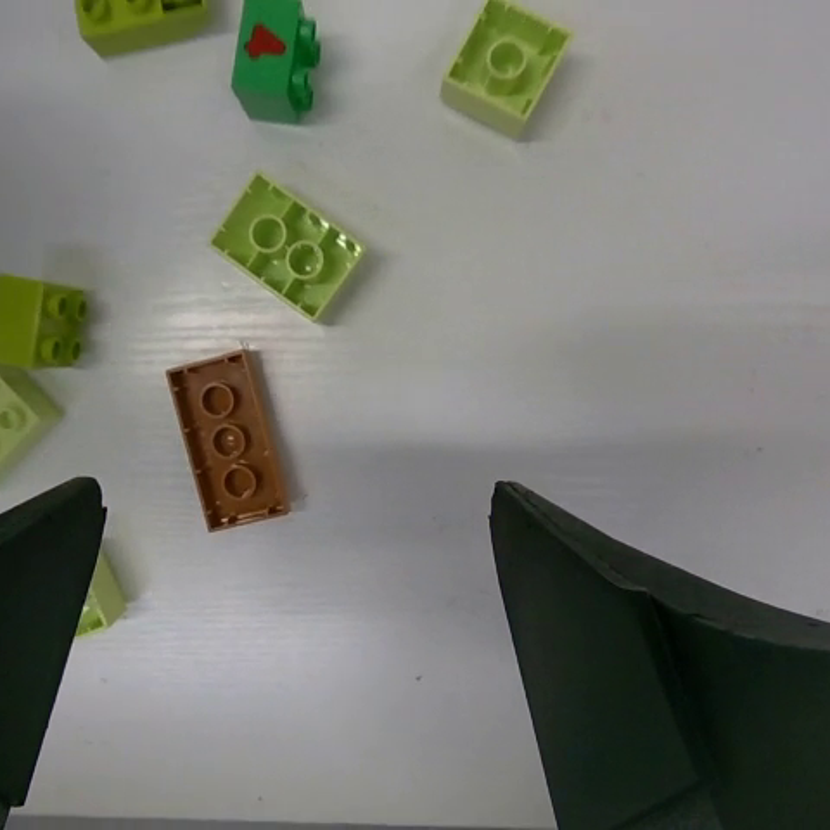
Prompt: If this photo were printed on thin paper and viewed from the printed side, on which side would the brown brick at [227, 441] be: right or left?
Response: Left

Prompt: If something struck the light green brick at [289, 248] on its right as seen in the photo, would the light green brick at [289, 248] move toward the edge or the middle of the frame?
Response: The edge

Prompt: Which side, left or right, should the arm veer to avoid clipping the brown brick at [227, 441]?
Response: Right

